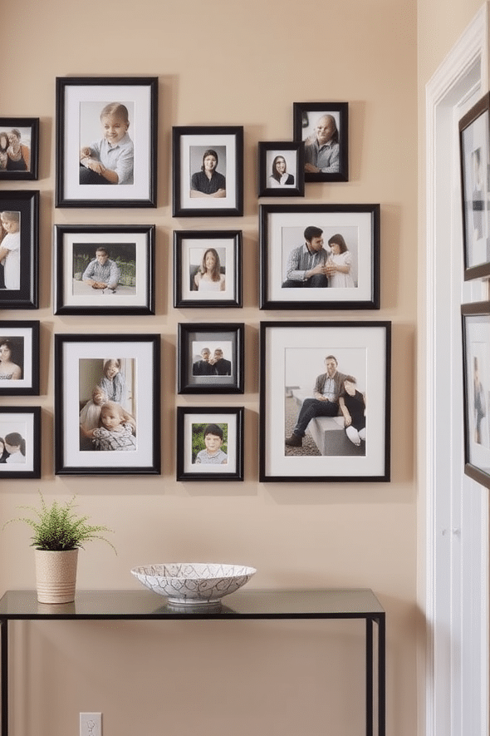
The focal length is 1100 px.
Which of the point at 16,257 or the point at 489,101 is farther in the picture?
the point at 16,257

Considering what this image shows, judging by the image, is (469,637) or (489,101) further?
(469,637)

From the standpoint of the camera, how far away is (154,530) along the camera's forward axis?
3.53m

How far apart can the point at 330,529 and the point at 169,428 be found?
61cm

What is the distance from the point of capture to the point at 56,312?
3479 millimetres

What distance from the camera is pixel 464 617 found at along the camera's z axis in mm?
3243

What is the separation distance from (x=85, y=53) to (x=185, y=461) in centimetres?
134

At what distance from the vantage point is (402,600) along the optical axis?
11.6 feet

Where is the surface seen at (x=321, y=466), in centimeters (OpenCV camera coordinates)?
(24, 31, 351)

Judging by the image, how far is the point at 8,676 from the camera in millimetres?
3515

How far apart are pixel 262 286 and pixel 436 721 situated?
4.65ft

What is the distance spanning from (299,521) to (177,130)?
4.28 feet

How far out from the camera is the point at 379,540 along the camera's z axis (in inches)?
139

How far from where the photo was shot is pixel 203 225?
3.52m

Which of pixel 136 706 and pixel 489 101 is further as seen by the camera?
pixel 136 706

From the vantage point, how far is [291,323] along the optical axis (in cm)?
349

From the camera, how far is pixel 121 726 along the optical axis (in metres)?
3.52

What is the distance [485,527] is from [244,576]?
945 mm

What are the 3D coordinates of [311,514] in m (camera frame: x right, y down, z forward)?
(0.21, 0.47, 3.53)

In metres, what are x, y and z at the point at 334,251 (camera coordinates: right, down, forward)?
(0.28, -0.37, 3.50)

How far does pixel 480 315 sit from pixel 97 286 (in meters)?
1.46
